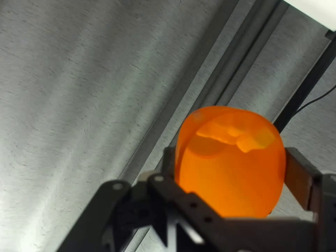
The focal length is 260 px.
- Find the distance between the point at column 164, row 38 and the camera. I need it in millimeters.
- Approx. 911 mm.
- what depth is the orange cup @ column 234, row 189 at
I need it in millimeters.
- Approx. 178 mm.
- What's the camera's distance to the point at column 230, row 235 in millimeters?
- Approx. 76 mm.
- Who is nearer to the camera, the point at column 151, row 130 or the point at column 38, row 226?
- The point at column 151, row 130.
- Looking at this photo, what's the depth of the point at column 63, row 165 in millimeters?
- Approx. 1058 mm.
- How far does the point at column 98, row 50 lie from the point of view of this shot in millimeters?
- Approx. 936 mm.
